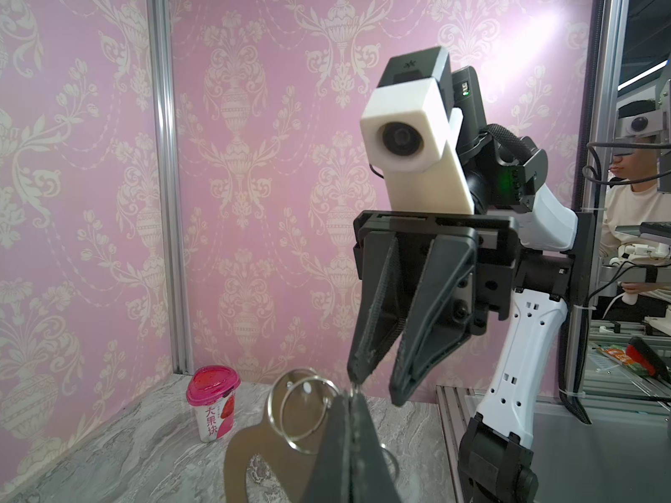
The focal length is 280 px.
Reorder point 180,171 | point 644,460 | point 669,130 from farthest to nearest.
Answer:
point 180,171, point 644,460, point 669,130

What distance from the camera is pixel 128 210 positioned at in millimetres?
697

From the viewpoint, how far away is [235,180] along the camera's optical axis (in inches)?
29.97

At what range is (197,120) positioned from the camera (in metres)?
0.761

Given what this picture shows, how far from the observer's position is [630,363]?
2.427 feet

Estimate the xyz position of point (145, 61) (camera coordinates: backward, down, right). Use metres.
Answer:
(-0.712, -0.437, -0.465)

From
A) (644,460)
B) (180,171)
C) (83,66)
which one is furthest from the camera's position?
(180,171)

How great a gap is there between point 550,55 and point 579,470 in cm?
74.5

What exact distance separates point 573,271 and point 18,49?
93.4 cm

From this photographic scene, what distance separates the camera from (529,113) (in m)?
0.581

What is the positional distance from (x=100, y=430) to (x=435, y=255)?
79.5cm

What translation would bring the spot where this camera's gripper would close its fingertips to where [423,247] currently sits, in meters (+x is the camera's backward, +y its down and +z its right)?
(-0.073, -0.052, 0.049)

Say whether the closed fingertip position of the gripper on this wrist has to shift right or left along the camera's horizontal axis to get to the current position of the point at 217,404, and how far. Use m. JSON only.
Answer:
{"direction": "left", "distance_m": 0.231}

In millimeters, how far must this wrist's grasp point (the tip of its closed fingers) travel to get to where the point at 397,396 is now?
35

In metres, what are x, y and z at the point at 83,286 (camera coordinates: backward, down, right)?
(-0.610, 0.067, -0.515)

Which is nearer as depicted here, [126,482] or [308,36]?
[126,482]

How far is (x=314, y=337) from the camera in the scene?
0.775 m

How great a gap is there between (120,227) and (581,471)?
1.031 meters

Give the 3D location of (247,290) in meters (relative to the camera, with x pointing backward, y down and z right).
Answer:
(-0.801, 0.099, -0.242)

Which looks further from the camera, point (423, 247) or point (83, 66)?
point (83, 66)

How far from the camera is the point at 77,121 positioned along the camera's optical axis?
0.582m

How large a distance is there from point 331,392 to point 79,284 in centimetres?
72.3

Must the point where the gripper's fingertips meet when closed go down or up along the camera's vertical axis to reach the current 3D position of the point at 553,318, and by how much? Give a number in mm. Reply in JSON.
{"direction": "down", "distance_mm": 39}

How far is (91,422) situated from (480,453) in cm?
76.3

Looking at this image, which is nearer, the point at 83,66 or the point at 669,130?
the point at 669,130

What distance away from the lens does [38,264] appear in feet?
1.758

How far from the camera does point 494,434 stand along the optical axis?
37.1cm
